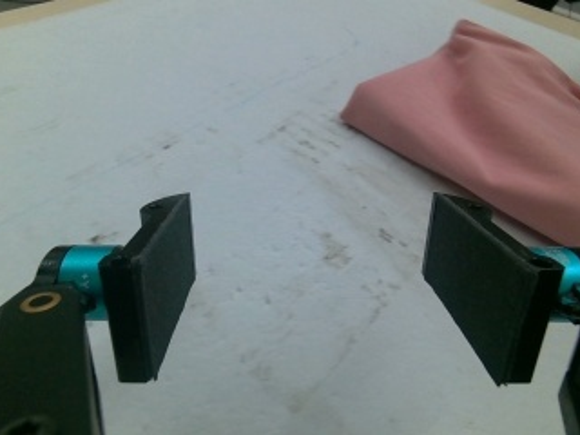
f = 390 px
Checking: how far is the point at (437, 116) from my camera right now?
approx. 25.6 centimetres

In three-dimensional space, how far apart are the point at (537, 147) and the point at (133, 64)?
approx. 28.1 centimetres

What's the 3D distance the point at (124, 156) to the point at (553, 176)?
approx. 24.1 centimetres

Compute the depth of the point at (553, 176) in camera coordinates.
approx. 21.6 centimetres

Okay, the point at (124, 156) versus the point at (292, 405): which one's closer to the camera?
the point at (292, 405)

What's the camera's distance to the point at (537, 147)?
approx. 22.9 centimetres

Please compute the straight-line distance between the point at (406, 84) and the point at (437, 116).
approx. 3.7 centimetres

